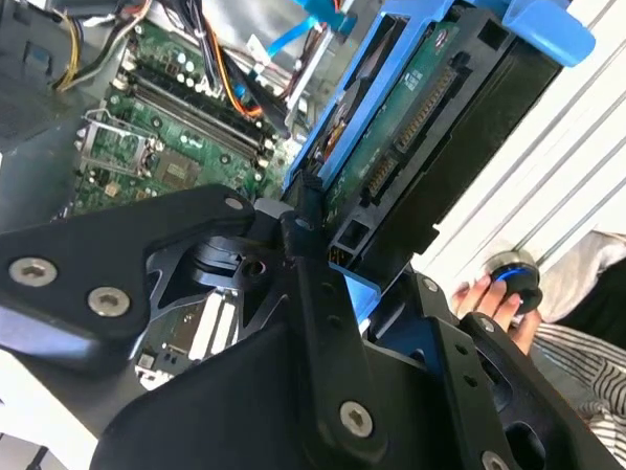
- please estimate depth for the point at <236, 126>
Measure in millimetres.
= 408
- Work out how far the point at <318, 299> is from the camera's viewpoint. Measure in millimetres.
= 88
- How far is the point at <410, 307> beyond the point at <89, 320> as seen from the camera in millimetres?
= 55
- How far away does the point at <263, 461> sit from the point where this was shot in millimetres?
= 60
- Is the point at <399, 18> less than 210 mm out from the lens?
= yes
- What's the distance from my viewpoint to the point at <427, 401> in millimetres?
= 85
